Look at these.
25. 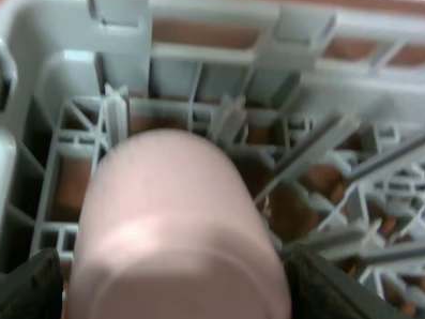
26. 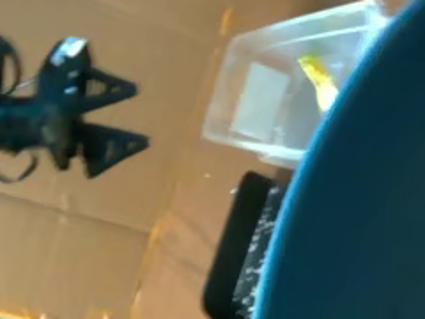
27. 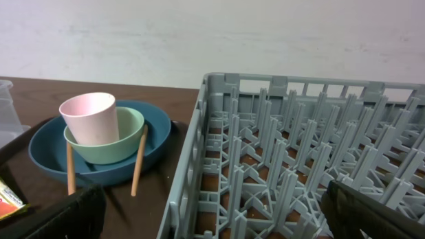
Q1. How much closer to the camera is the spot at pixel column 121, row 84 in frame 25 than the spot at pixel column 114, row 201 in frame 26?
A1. 87.6 centimetres

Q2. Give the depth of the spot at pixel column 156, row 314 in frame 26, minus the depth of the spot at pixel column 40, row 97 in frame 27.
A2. 45.8 centimetres

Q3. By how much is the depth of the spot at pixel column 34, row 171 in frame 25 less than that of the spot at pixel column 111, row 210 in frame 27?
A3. 9.2 centimetres

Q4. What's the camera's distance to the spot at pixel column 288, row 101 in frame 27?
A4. approx. 44.9 centimetres

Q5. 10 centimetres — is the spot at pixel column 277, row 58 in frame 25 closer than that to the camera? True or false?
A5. false

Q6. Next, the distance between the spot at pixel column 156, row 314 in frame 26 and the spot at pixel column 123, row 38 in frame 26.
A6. approx. 50.3 centimetres

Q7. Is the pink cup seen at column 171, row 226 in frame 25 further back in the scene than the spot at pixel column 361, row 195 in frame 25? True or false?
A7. false

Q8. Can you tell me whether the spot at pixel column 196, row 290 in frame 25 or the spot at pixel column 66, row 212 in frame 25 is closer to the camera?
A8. the spot at pixel column 196, row 290 in frame 25

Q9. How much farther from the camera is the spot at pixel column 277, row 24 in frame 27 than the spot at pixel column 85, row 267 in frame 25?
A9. 45.7 centimetres

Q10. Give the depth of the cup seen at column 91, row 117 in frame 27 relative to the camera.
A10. approx. 29.8 centimetres

